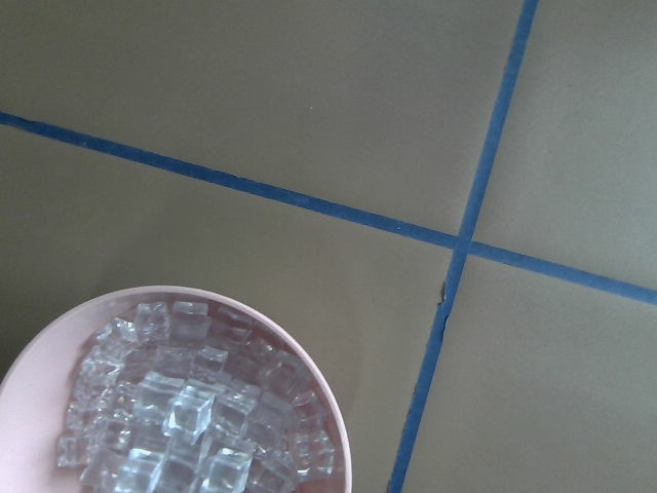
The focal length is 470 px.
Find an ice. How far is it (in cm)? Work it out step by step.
Location: (158, 387)
Endpoints: (142, 420), (164, 376)
Apparent size = √((164 - 142)² + (420 - 376)²) = 49 px
Actual size ≈ 3.2 cm
Depth = focal length × actual size / apparent size = 470 × 3.2 / 49 = 30.7 cm
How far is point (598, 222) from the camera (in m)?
0.334
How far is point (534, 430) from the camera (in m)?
0.337
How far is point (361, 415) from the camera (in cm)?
34.6
